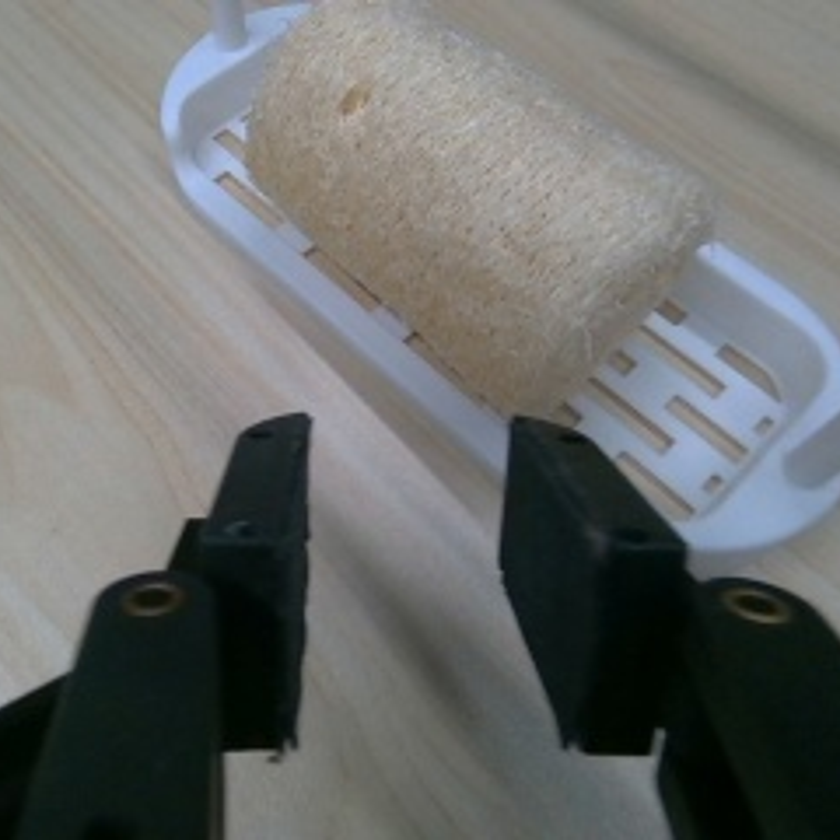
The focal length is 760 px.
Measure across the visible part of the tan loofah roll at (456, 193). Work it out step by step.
True size ≈ 8.3 cm
Endpoints: (269, 59), (639, 324)
Apparent size = √((639 − 269)² + (324 − 59)²) = 455 px
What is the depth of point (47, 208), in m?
0.181
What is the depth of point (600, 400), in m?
0.154
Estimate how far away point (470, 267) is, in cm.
12.5
